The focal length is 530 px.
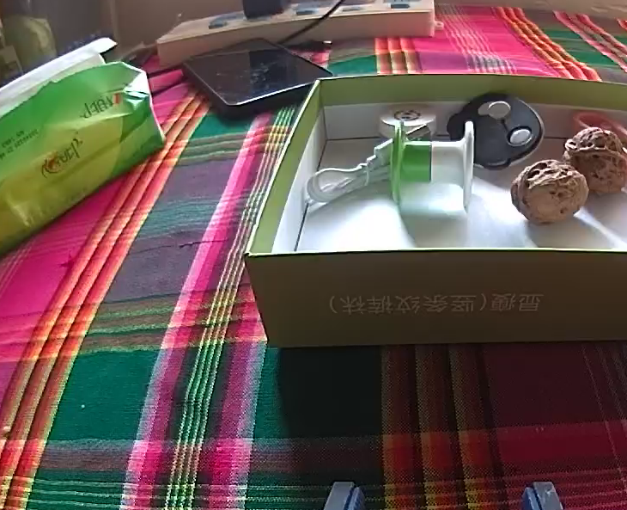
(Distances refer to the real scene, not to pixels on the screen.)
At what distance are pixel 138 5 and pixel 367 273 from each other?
59.6cm

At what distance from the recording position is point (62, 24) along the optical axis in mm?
485

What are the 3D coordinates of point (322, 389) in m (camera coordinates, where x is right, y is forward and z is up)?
(0.002, 0.152, -0.039)

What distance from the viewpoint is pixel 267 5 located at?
459 mm

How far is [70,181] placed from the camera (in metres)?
0.26

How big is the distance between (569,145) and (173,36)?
400 mm

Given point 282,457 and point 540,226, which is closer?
point 282,457

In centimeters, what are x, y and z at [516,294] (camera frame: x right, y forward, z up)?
(5.5, 13.6, -1.0)

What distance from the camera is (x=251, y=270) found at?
5.66 inches

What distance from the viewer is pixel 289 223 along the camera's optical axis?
191mm

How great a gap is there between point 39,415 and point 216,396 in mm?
70

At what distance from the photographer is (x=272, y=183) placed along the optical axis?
172 millimetres

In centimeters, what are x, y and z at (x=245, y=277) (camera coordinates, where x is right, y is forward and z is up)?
(-2.6, 19.8, -0.8)

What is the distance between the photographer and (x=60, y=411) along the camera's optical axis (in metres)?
0.16

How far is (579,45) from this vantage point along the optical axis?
407 millimetres

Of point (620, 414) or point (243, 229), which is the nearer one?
point (620, 414)

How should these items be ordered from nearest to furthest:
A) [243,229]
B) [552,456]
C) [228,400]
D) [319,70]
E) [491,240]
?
[552,456] → [228,400] → [491,240] → [243,229] → [319,70]

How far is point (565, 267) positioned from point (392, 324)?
5.1cm

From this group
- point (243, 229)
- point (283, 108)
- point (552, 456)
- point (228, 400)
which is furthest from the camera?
point (283, 108)

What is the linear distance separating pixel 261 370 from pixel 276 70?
25.9cm

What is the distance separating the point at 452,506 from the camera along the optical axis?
0.12 m

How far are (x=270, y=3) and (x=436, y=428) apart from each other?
437 mm

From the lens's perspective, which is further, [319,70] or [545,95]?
[319,70]
